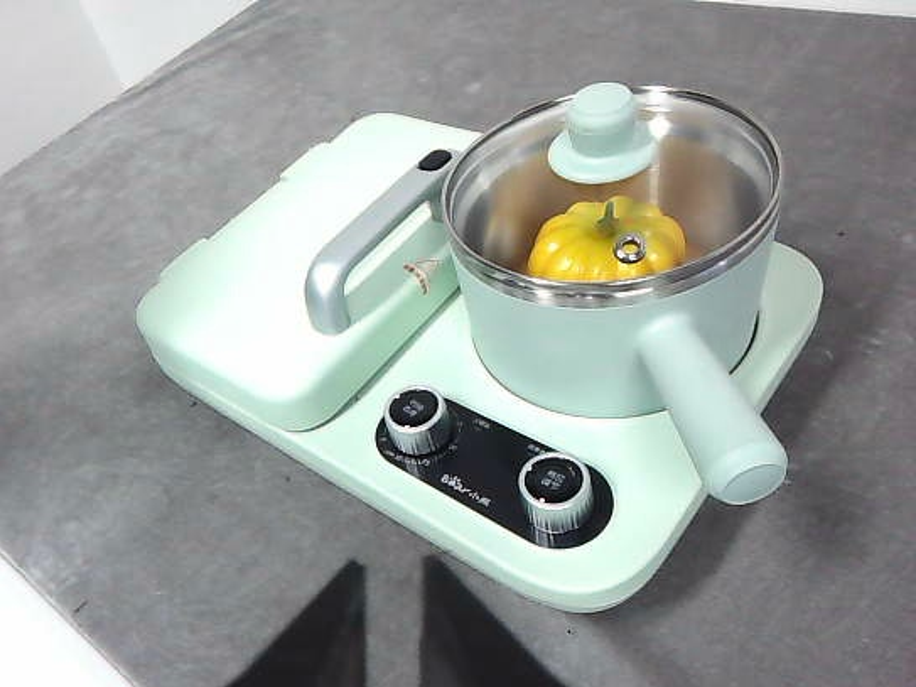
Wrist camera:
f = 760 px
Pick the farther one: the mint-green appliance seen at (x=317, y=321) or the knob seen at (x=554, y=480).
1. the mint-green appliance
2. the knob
1.
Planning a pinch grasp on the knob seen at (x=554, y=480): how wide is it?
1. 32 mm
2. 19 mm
1.
